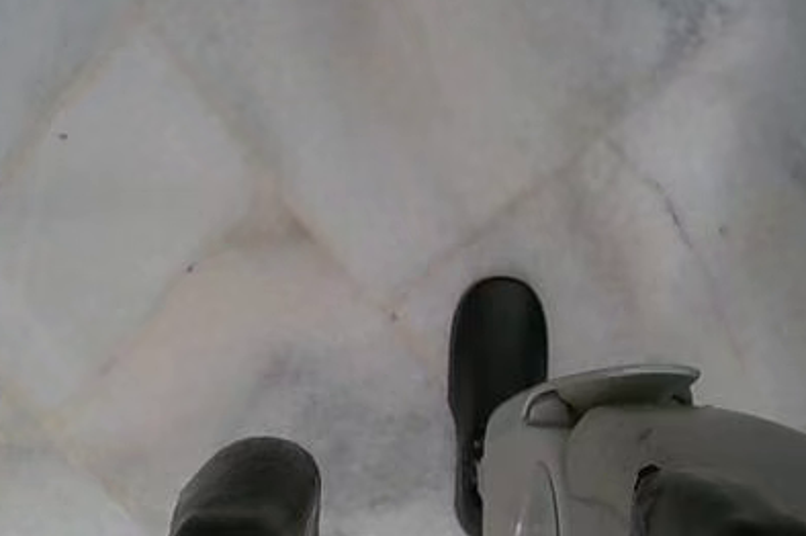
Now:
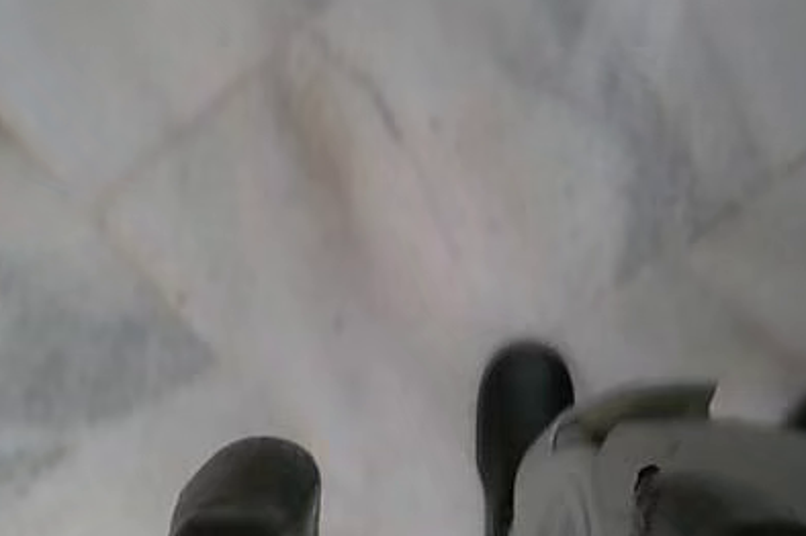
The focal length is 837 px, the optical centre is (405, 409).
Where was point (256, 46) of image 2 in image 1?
[554, 153]
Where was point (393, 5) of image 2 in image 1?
[690, 115]
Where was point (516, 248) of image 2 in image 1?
[797, 349]
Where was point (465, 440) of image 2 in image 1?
hidden
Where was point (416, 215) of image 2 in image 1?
[700, 317]
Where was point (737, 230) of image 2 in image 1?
out of view
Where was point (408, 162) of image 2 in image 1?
[695, 266]
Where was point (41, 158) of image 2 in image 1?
[337, 256]
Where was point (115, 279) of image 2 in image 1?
[403, 373]
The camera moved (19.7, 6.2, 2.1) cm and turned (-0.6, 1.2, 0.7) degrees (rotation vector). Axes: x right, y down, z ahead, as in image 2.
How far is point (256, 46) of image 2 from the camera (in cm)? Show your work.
Match in image 1: (554, 153)
Lens distortion: small
With the camera's turn undone = (554, 153) rotated by (0.6, -1.2, -0.7) degrees = (533, 143)
Parallax in x = 533 − 256 = 277 px
Pixels from centre = 533 − 405 = 128 px
Depth = (focal length × move right − pixels from centre × move ahead) ÷ parallax = (837 × 19.7 − 128 × 2.1) ÷ 277 = (16488.9 − 268.8) ÷ 277 = 16220.1 ÷ 277 = 58.6 cm
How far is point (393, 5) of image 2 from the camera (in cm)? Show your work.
Match in image 1: (690, 115)
Lens distortion: small
With the camera's turn undone = (690, 115) rotated by (0.6, -1.2, -0.7) degrees = (668, 104)
Parallax in x = 668 − 393 = 275 px
Pixels from centre = 668 − 405 = 263 px
Depth = (focal length × move right − pixels from centre × move ahead) ÷ parallax = (837 × 19.7 − 263 × 2.1) ÷ 275 = (16488.9 − 552.3) ÷ 275 = 15936.6 ÷ 275 = 58.0 cm
